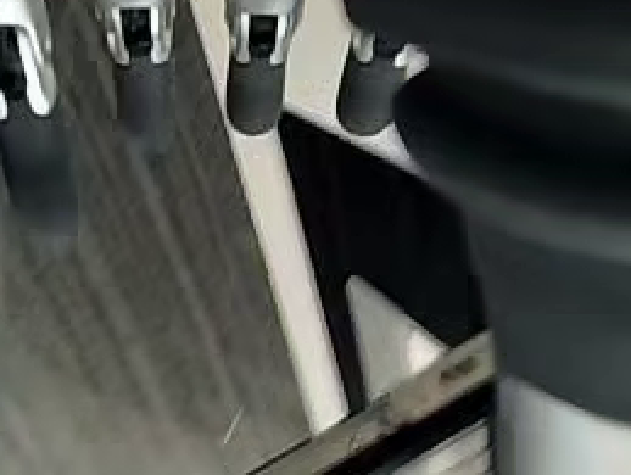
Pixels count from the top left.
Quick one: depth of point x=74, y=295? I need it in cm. 75.3
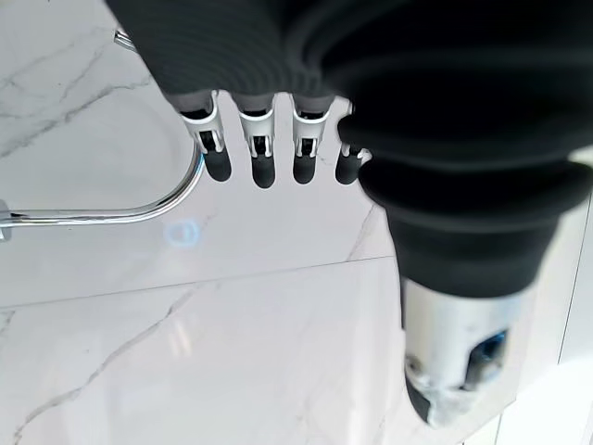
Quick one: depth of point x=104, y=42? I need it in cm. 39.3
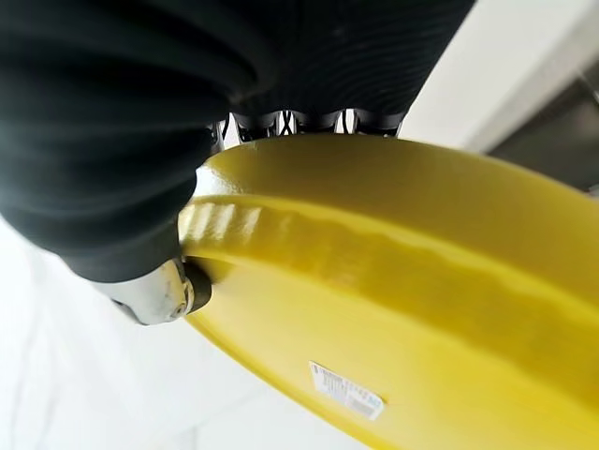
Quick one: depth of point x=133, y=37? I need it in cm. 4.0
